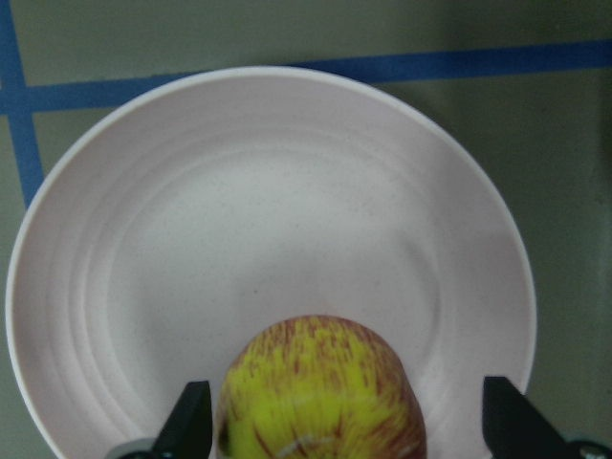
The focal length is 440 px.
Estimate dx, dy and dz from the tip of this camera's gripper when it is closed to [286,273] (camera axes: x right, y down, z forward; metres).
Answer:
(-0.022, -0.040, 0.025)

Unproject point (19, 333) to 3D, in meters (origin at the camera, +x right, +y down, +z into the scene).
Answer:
(-0.110, 0.040, 0.167)

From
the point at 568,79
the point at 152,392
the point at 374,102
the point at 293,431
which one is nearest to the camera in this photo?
the point at 293,431

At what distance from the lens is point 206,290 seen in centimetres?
18.7

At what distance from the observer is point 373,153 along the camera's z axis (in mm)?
169

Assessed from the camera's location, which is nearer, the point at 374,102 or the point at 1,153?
the point at 374,102

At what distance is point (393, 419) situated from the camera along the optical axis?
127mm

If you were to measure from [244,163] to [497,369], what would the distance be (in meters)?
0.129

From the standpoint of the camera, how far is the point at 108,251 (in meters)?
0.180

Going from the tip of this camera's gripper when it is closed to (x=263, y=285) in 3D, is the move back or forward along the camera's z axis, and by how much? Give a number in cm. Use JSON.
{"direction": "forward", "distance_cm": 2.6}

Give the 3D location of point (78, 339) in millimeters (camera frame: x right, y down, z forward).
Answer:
(-97, 47, 186)

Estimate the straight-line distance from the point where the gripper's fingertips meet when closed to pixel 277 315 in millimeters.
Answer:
44

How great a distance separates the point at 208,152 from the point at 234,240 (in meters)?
0.037

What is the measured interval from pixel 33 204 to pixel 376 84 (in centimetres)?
13.2

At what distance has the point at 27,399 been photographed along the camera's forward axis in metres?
0.171

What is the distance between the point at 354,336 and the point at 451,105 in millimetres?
97

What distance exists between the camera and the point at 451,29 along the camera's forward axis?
167 millimetres

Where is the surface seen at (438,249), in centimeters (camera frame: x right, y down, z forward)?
(5.2, 0.8, 17.8)

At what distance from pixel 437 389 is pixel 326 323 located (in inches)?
2.79

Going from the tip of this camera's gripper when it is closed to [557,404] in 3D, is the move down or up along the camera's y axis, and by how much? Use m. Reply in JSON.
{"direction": "down", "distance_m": 0.022}

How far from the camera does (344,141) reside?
168 millimetres

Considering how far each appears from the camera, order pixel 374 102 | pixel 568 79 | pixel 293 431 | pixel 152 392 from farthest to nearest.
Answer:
pixel 152 392 → pixel 568 79 → pixel 374 102 → pixel 293 431

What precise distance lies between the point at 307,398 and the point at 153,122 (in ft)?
0.347

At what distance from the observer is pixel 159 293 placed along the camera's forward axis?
0.612ft

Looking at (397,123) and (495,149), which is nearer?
(397,123)

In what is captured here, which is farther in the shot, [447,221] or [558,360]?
[558,360]

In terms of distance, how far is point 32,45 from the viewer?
170mm
